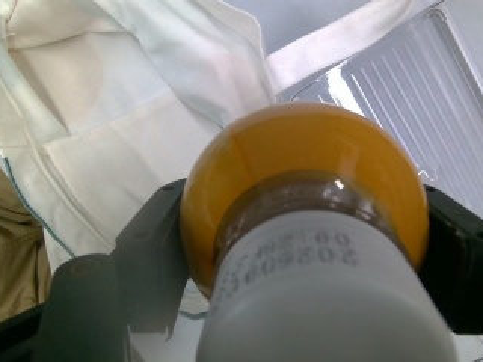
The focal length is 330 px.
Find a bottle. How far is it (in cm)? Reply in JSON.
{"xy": [304, 208], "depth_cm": 7.0}
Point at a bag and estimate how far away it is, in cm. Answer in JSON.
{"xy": [110, 80], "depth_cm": 30.0}
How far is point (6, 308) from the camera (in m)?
0.425
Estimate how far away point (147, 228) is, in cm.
8.1
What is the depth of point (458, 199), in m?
0.305
